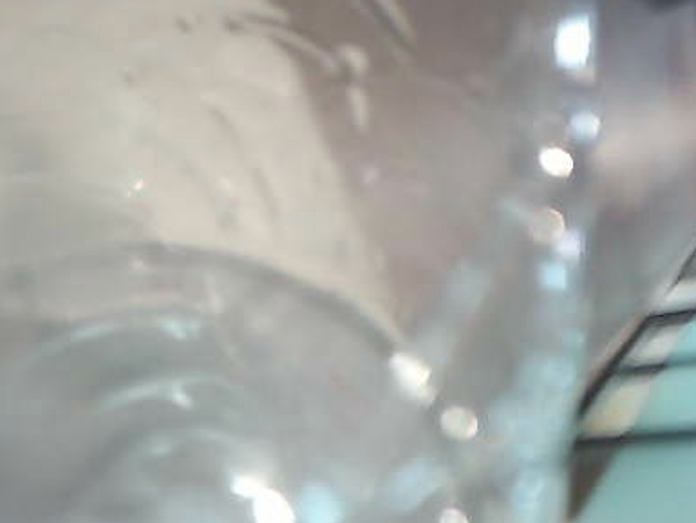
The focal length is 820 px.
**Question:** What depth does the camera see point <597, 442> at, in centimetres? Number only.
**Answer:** 300

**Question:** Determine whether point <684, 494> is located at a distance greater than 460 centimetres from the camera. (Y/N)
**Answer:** N

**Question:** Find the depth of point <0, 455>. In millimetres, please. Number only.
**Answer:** 212

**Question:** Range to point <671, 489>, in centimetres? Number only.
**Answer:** 250

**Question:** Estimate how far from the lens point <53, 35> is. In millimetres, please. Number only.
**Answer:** 263

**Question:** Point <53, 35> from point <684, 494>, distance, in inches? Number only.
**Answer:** 100

